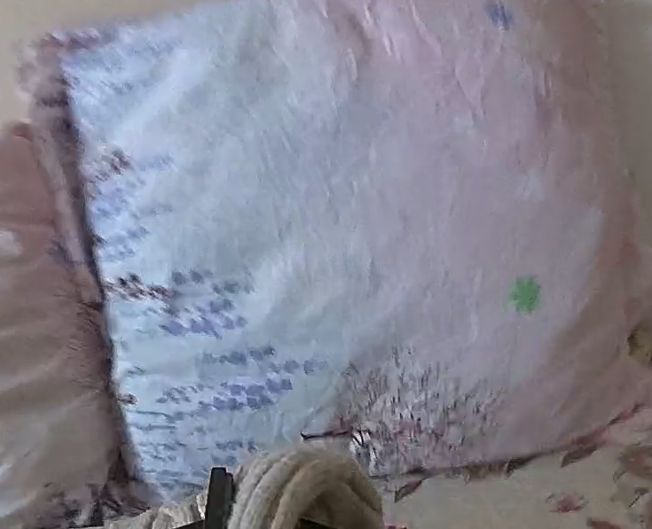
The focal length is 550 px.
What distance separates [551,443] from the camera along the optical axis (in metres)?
0.361

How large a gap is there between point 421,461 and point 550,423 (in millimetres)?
97

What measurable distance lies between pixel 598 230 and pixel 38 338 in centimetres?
40.7

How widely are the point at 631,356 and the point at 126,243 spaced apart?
0.420m

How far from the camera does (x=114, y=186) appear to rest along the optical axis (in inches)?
14.47

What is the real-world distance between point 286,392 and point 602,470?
0.234 meters

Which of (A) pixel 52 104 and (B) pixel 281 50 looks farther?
(A) pixel 52 104

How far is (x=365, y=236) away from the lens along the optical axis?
0.337 m

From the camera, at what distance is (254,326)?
1.130ft

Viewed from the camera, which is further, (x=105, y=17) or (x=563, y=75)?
(x=105, y=17)

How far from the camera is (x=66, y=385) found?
36.4 cm

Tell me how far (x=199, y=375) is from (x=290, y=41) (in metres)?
0.234

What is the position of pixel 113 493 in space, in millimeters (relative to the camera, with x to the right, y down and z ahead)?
(-162, 175, 370)

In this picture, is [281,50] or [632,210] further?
[632,210]

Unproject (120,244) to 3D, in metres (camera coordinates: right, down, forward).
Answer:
(-0.143, -0.017, 0.364)

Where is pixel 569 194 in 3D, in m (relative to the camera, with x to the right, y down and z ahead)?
(0.163, -0.051, 0.339)

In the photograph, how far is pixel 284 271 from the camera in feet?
1.123

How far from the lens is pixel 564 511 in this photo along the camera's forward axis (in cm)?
30.5

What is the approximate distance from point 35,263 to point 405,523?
1.061 feet

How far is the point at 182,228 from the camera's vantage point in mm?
350

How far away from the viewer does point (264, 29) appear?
13.68 inches
